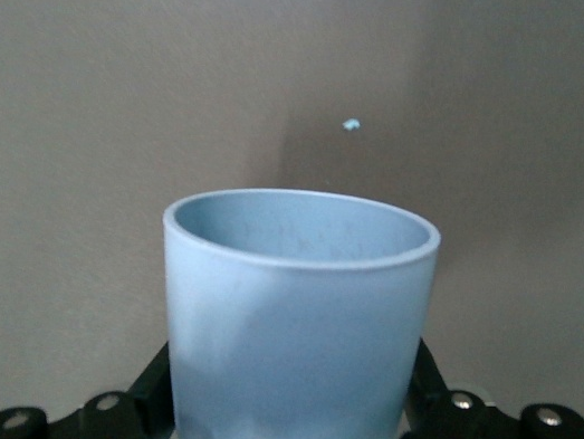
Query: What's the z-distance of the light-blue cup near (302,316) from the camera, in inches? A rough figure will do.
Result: 4 in
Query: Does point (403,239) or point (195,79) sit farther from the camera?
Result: Point (195,79)
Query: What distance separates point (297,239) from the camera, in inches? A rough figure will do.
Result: 6 in
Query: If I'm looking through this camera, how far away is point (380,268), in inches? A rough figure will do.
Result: 4 in
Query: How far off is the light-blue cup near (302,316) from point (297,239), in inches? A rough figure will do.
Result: 3 in
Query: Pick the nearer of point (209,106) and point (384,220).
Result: Point (384,220)
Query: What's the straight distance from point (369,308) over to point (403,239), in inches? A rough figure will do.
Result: 2 in
